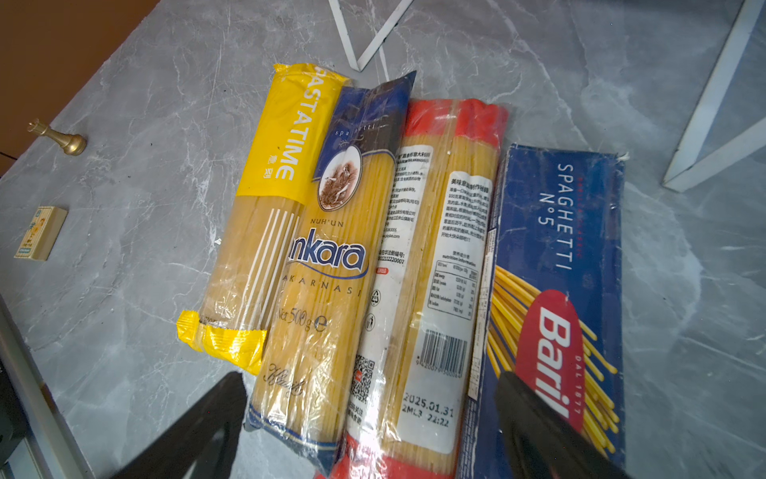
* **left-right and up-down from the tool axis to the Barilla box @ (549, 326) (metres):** right by 0.096 / down by 0.020
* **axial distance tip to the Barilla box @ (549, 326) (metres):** 0.045
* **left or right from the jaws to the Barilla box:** right
